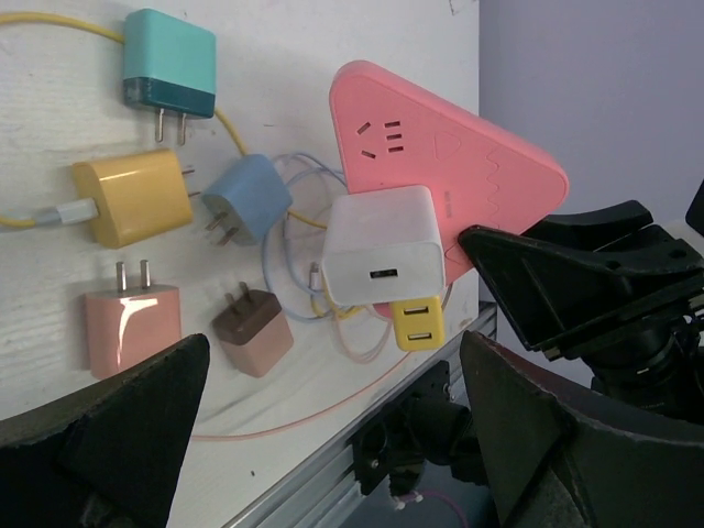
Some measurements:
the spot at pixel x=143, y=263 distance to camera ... 23.6 cm
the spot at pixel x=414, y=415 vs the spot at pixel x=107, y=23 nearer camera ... the spot at pixel x=107, y=23
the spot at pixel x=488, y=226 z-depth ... 23.5 cm
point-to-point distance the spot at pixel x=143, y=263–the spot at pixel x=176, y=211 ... 3.9 cm
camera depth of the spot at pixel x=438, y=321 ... 21.7 cm
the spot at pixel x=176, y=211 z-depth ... 22.2 cm
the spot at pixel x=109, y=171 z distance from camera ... 19.5 cm
